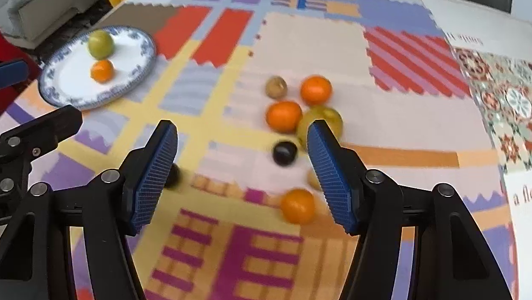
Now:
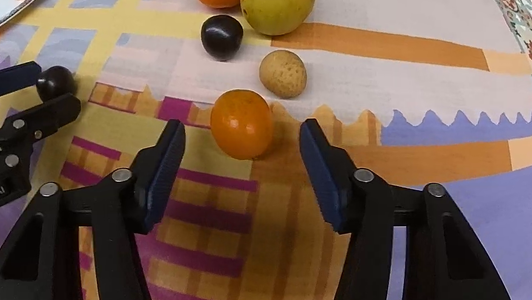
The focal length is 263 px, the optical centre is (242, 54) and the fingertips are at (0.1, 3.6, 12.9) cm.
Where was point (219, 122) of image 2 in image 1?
[288, 205]
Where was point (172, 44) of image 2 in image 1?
[249, 153]
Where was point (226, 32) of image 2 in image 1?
[288, 152]
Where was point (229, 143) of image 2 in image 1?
[290, 215]
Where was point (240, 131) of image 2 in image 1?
[297, 209]
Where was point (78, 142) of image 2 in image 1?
[185, 213]
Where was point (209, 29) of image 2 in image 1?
[277, 149]
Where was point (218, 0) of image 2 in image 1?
[282, 128]
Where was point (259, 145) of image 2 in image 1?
[307, 216]
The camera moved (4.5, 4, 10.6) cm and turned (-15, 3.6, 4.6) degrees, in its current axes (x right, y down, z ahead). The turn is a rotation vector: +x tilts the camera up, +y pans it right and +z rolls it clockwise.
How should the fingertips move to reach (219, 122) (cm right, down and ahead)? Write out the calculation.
Match in image 1: (288, 205)
Lens distortion: too large to triangulate
Depth ≈ 12.0 cm
Right of the camera = (x - centre x) * depth / focal length = (219 - 242) * 12.0 / 263 = -1.0 cm
Down from the camera = (y - centre y) * depth / focal length = (122 - 54) * 12.0 / 263 = 3.1 cm
Offset = (right, down, depth) - fingertips = (-1.0, 3.1, 12.0) - (0.1, 3.6, 12.9) = (-1.1, -0.5, -0.9) cm
If I closed now, would that point be between the fingertips? yes
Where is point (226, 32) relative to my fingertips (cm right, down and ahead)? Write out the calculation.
Match in image 1: (288, 152)
Lens distortion: too large to triangulate
Depth ≈ 15.7 cm
Right of the camera = (x - centre x) * depth / focal length = (226 - 242) * 15.7 / 263 = -1.0 cm
Down from the camera = (y - centre y) * depth / focal length = (32 - 54) * 15.7 / 263 = -1.3 cm
Offset = (right, down, depth) - fingertips = (-1.0, -1.3, 15.7) - (0.1, 3.6, 12.9) = (-1.1, -4.9, 2.8) cm
If I closed now, would that point be between the fingertips? no
